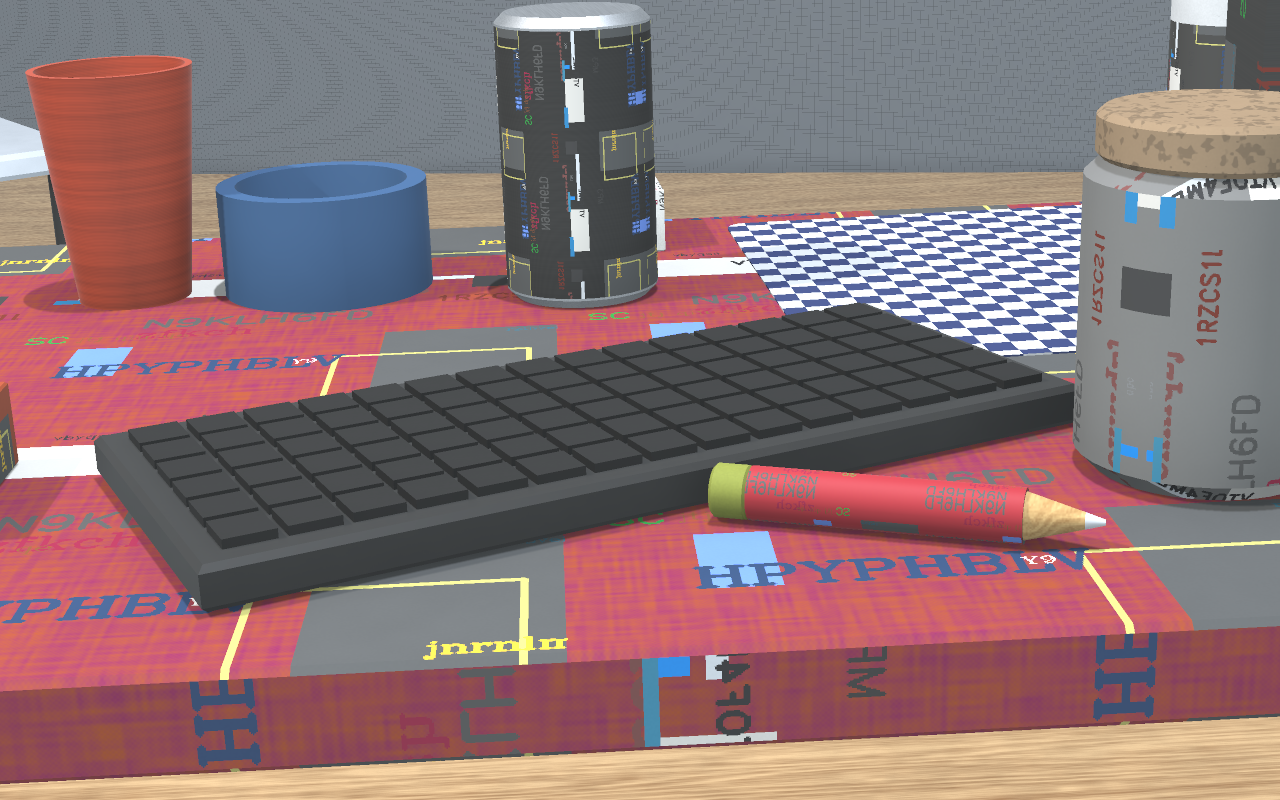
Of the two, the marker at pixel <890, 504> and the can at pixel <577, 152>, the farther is the can.
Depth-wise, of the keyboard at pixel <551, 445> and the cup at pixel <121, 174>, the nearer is the keyboard.
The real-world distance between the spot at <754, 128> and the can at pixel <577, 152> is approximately 356.5 cm.
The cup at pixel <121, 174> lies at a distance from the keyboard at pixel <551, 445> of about 31.3 cm.
